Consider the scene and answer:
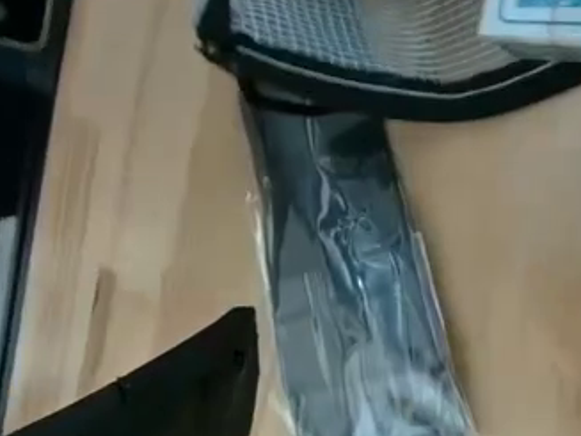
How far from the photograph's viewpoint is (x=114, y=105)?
0.938 ft

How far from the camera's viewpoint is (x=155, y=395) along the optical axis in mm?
72

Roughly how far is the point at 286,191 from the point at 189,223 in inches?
2.59

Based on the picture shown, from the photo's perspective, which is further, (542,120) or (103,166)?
(103,166)

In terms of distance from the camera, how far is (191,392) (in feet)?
0.243

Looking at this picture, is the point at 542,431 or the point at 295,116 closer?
the point at 542,431

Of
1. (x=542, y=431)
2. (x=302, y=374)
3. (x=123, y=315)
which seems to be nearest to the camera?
(x=542, y=431)

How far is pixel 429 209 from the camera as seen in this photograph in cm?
17.6

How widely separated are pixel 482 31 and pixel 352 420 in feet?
0.402

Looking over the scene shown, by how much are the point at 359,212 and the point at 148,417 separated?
0.125 m

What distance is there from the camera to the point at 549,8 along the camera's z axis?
13.7 centimetres

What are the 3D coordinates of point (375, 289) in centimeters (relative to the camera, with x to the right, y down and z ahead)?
(2.7, 2.2, 17.9)

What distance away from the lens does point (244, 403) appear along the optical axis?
92mm

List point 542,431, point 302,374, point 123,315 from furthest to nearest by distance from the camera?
1. point 123,315
2. point 302,374
3. point 542,431

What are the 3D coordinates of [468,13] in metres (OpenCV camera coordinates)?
(0.051, -0.059, 0.164)

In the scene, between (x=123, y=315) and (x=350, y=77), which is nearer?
(x=350, y=77)

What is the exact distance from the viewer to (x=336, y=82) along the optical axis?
0.174 meters

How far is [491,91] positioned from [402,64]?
0.029 m

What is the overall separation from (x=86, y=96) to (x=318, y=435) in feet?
0.663

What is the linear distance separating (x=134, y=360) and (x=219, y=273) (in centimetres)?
7.1

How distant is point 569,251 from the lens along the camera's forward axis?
0.147 m

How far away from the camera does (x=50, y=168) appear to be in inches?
12.72

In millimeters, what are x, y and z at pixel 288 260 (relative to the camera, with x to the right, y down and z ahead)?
(0, 15, 199)
